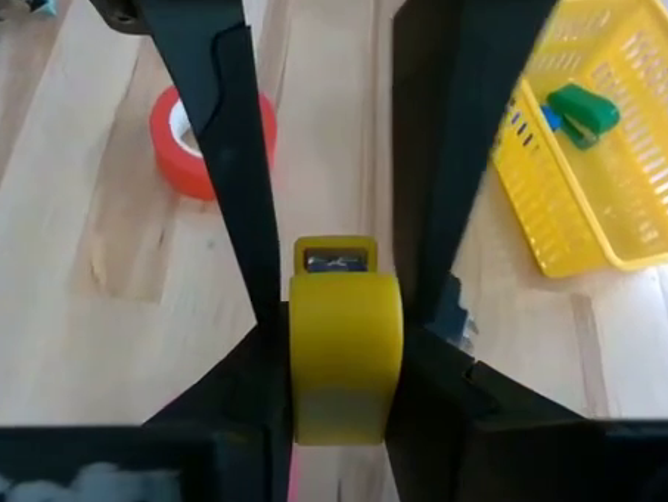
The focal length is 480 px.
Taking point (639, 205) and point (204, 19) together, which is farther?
point (639, 205)

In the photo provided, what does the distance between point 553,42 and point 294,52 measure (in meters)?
0.15

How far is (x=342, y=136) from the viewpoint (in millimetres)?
277

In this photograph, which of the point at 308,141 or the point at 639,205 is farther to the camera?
the point at 639,205

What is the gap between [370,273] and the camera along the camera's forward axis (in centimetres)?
8.4

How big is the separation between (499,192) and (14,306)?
0.26 meters

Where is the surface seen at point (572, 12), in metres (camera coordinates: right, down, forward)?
(0.136, -0.136, 0.282)

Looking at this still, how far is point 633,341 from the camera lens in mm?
263

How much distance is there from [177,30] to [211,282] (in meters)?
0.17

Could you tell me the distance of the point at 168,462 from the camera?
1.38 inches

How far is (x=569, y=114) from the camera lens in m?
0.30

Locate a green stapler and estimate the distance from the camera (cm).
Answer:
(581,112), 29.7 cm

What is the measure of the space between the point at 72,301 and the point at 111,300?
1.7cm

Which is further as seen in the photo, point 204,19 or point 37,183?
point 37,183

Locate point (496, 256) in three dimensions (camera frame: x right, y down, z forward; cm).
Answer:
(8.7, 0.3, 26.7)

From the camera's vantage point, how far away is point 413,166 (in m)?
0.10

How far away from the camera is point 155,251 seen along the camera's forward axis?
22.8cm

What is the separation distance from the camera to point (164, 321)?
21.6 cm
